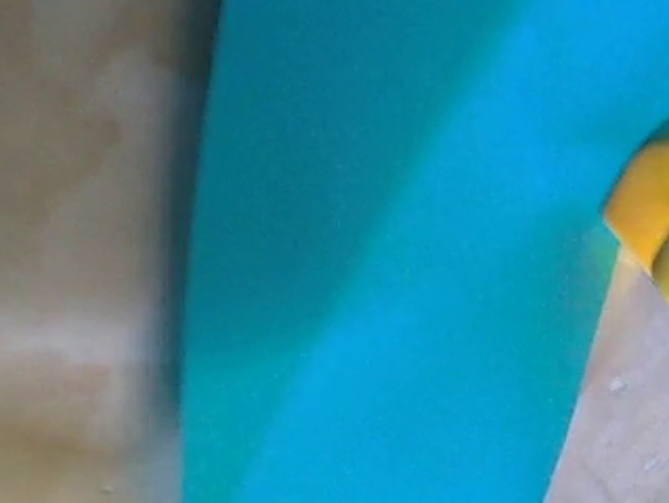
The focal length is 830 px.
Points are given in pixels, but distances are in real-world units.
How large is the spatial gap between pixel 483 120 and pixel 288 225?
0.029m

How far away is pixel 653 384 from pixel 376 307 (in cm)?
14.0

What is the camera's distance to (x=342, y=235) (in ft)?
0.291

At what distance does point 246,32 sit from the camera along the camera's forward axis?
0.070 meters

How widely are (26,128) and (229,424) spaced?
43 millimetres

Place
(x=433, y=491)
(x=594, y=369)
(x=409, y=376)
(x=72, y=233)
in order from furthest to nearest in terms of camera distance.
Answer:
(x=594, y=369)
(x=433, y=491)
(x=409, y=376)
(x=72, y=233)

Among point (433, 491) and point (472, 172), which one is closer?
point (472, 172)

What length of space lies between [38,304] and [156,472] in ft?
0.102

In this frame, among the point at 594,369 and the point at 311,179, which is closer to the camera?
the point at 311,179

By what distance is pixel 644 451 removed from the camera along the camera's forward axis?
24.5 cm

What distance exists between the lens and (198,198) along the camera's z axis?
0.251 ft

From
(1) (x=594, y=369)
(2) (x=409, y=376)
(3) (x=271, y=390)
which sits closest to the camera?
(3) (x=271, y=390)

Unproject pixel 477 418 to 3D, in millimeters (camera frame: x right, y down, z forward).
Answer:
(24, 28, 140)

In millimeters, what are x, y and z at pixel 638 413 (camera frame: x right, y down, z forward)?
(81, 43, 218)

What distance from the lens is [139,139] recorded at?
0.233ft

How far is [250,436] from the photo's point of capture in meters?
0.097

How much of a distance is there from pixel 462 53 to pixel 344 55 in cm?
1.7

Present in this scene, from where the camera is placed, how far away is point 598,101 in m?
0.114

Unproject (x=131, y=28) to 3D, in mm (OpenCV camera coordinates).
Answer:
(-16, -18, 65)

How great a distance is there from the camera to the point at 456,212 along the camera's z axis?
0.102m

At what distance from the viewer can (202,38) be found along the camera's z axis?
0.070 m

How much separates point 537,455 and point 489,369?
0.162 ft

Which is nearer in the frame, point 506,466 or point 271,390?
point 271,390
